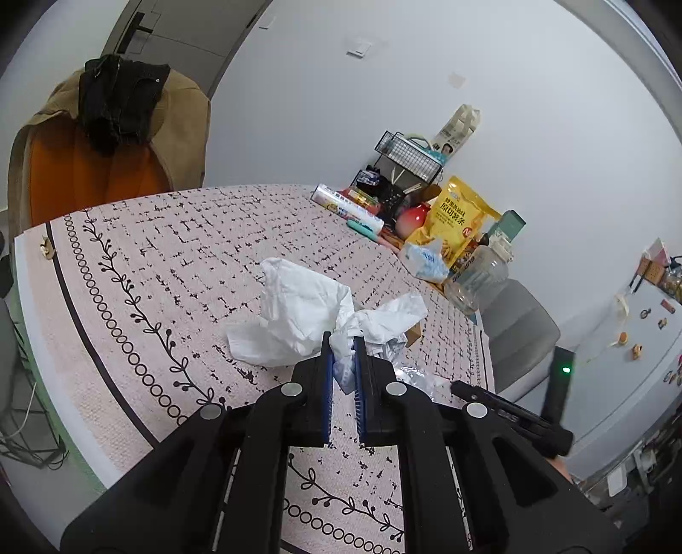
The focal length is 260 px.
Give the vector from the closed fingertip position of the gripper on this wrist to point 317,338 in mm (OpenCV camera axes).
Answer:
(-13, 1, 11)

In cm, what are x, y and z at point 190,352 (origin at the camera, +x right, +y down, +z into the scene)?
(-13.2, 7.0, 19.7)

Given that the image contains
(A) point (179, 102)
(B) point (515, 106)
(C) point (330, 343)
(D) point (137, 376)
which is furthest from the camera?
(B) point (515, 106)

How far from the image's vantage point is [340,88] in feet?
3.40

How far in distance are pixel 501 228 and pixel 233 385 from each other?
1049 millimetres

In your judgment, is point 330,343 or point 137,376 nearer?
point 330,343

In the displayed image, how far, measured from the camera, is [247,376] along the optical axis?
0.702 ft

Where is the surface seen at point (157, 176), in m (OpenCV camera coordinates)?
(-0.437, -0.230, 0.483)

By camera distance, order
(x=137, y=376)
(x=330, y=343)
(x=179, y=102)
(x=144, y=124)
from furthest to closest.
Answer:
(x=179, y=102)
(x=144, y=124)
(x=137, y=376)
(x=330, y=343)

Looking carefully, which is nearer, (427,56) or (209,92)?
(427,56)

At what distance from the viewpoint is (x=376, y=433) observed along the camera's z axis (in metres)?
0.07

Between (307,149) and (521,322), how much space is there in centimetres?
123.9

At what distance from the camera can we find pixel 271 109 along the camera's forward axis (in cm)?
119.6

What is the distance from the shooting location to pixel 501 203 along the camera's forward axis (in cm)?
92.8

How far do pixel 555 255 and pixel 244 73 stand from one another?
1.94m

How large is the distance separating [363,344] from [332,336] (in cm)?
1.6

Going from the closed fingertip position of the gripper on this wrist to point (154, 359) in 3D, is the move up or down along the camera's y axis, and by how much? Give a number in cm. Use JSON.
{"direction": "down", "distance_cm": 3.7}

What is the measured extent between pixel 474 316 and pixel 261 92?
4.976 ft

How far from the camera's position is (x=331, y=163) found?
1.17m

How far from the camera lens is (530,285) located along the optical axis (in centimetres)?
95.6

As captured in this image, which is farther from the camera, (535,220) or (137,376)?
(535,220)

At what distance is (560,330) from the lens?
92.5cm

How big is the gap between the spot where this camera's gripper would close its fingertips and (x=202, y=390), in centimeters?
13.7

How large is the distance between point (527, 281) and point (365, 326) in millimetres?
1167

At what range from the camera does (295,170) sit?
4.091ft

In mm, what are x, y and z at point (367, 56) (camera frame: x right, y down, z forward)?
(130, -1040, 934)

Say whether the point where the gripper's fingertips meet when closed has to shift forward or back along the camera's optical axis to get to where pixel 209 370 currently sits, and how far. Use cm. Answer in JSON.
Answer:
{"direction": "forward", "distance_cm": 6.6}
